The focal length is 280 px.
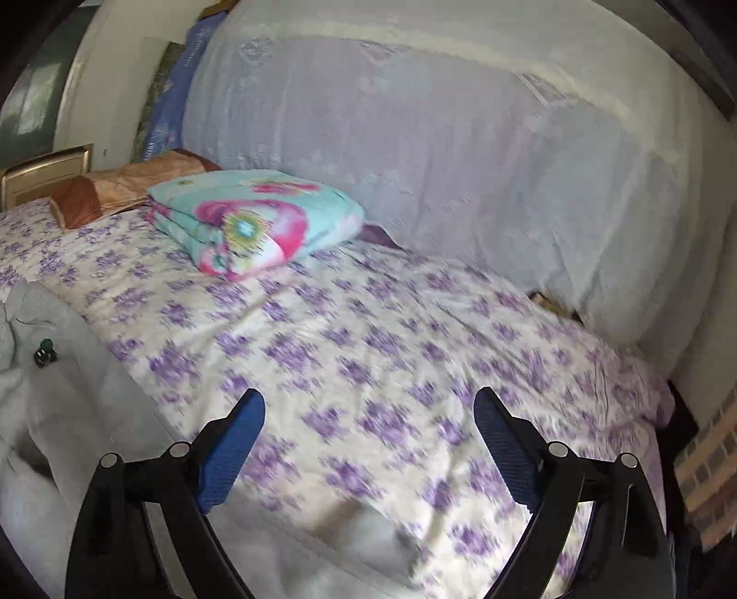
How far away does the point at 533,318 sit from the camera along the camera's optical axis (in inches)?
21.49

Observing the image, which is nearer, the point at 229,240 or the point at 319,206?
the point at 229,240

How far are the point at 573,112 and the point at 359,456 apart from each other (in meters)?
0.799

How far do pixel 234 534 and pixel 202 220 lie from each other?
0.489 m

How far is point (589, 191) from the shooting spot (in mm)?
440

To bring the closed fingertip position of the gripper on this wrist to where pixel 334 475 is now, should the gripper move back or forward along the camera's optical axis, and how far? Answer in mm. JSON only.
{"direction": "forward", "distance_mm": 124}

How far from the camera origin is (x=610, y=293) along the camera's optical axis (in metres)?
0.486

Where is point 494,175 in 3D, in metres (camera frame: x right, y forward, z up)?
(0.283, 0.547, 0.314)

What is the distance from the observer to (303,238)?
0.547 m

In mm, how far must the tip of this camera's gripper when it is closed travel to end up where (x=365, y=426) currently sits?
215

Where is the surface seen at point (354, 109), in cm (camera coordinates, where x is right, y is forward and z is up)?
(-4.3, 61.1, 54.2)

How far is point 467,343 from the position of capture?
0.517m

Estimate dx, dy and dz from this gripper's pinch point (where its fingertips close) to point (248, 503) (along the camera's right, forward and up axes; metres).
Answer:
(-0.113, 0.069, -0.137)

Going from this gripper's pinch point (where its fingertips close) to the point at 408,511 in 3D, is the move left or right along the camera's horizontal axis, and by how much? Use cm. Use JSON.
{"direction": "right", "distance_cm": 3.8}

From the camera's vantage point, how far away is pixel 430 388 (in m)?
0.411

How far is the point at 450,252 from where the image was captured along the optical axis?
2.162 ft

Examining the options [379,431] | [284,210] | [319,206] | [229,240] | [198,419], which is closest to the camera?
[198,419]

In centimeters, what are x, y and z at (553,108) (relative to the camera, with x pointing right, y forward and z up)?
(42.7, 42.3, 47.9)

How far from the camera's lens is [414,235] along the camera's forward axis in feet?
2.310

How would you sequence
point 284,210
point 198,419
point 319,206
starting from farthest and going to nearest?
point 319,206 → point 284,210 → point 198,419

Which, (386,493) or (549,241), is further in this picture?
(549,241)

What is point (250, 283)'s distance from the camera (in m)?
0.455

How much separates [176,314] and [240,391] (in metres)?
0.153

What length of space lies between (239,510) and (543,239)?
0.689 metres

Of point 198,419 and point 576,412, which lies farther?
point 576,412

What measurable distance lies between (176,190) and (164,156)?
1.301ft

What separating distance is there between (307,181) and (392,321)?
0.454 meters
